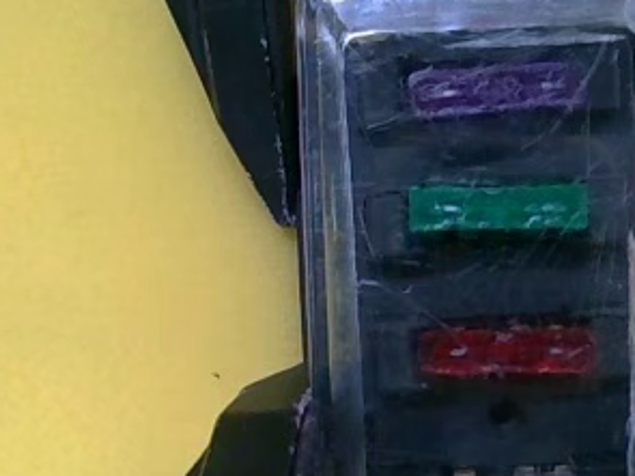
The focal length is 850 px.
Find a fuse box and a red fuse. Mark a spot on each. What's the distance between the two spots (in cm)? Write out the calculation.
Fuse box: at (506, 115), depth ≈ 8.8 cm
Red fuse: at (519, 352), depth ≈ 8.8 cm
Difference in the image plane ≈ 2.5 cm
Depth difference = 8.8 − 8.8 = 0.0 cm
Straight-line distance = √(difference in the image plane² + depth difference²) = √(2.5² + 0.0²) = 2.5 cm
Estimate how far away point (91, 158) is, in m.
0.117
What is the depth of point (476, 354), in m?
0.089
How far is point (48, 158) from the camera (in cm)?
11.7
